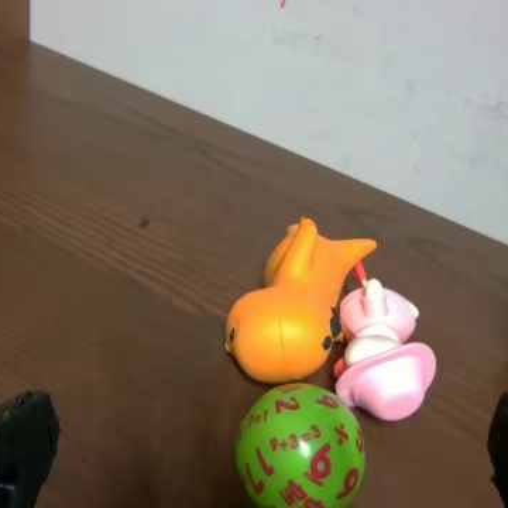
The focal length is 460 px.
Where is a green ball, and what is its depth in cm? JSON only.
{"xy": [301, 457], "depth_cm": 21.1}
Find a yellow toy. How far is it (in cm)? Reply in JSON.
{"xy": [280, 337], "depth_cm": 27.4}
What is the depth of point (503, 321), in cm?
45.4
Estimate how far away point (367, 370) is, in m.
0.286
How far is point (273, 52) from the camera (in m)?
0.570
